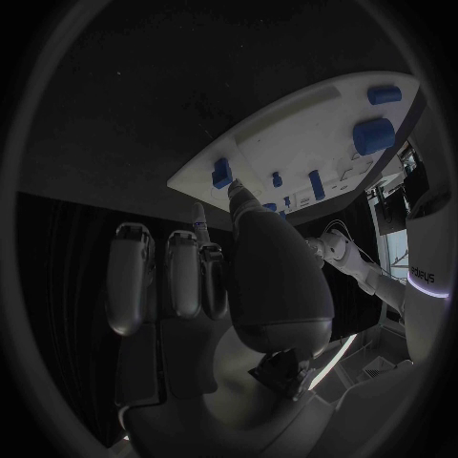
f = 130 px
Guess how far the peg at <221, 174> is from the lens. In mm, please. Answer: I'd say 143 millimetres.
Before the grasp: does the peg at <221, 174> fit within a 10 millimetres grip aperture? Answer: no
